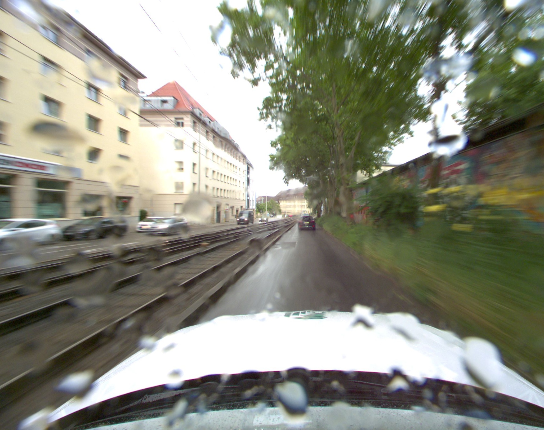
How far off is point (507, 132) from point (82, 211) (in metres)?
29.0

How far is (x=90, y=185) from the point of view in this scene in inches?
986

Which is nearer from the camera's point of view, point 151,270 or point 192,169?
point 151,270

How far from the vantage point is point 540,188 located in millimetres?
6312

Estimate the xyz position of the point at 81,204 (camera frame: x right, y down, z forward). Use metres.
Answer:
(-15.98, -0.83, 24.03)

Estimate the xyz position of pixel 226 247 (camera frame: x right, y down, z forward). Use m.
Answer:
(-2.06, 1.53, 12.53)

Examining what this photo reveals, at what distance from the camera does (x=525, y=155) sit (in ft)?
22.3

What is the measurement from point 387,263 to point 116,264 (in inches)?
299

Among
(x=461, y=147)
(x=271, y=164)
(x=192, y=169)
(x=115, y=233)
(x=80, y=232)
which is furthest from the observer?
(x=271, y=164)

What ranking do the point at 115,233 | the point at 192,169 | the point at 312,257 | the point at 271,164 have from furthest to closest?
the point at 271,164 → the point at 192,169 → the point at 115,233 → the point at 312,257

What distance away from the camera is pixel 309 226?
24.6 metres

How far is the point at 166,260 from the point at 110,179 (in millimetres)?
22513

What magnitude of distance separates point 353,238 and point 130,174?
27.7 metres

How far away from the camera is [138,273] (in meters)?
6.79

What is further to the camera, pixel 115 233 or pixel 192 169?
pixel 192 169

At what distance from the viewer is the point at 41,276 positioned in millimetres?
6294

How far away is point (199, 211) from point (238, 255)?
32310 millimetres

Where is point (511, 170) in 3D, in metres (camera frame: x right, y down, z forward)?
(7.62, -1.38, 7.28)

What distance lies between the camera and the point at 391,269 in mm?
5530

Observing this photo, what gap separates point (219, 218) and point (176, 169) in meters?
14.9

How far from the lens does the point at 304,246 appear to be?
37.9 feet

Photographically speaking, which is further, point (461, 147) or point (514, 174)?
point (461, 147)

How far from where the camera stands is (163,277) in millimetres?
6821
